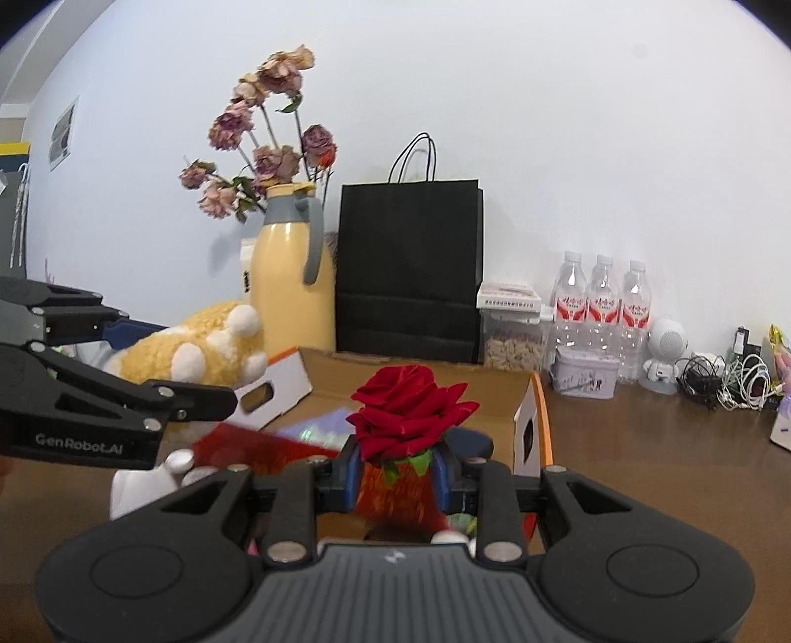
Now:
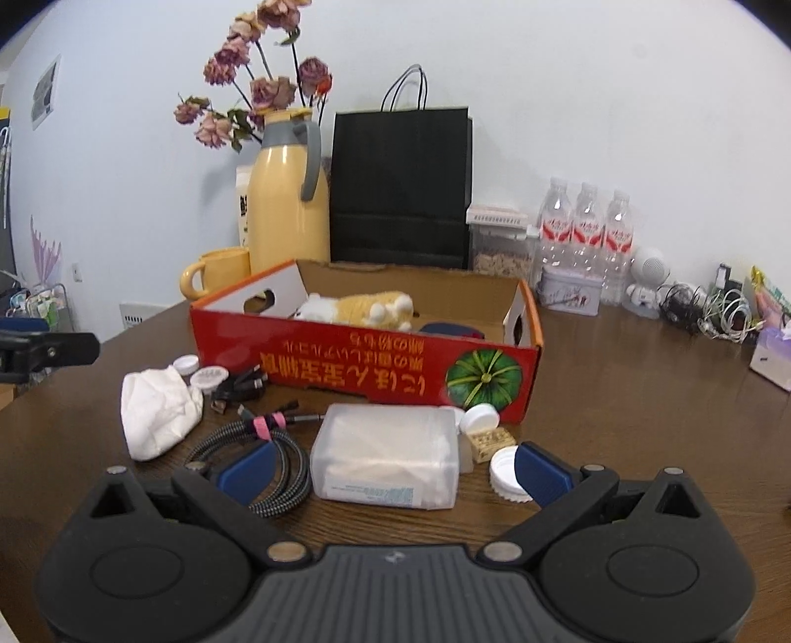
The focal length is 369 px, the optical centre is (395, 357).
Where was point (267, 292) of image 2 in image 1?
[266, 385]
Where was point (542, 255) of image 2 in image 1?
[556, 336]
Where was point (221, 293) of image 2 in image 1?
hidden
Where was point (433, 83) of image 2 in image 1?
[442, 151]
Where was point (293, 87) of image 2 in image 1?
[297, 157]
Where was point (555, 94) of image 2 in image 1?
[568, 159]
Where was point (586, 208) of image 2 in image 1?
[602, 282]
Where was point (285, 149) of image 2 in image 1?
[288, 226]
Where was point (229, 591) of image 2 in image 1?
on the gripper
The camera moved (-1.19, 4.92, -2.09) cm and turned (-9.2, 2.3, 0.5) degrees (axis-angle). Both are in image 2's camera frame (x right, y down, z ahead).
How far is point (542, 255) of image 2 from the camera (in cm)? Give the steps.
Same point in image 1: (556, 336)
Lens distortion: too large to triangulate
Depth by eye ~ 61.1 cm
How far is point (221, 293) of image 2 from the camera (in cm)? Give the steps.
Same point in image 1: hidden, so can't triangulate
Depth by eye ~ 36.7 cm
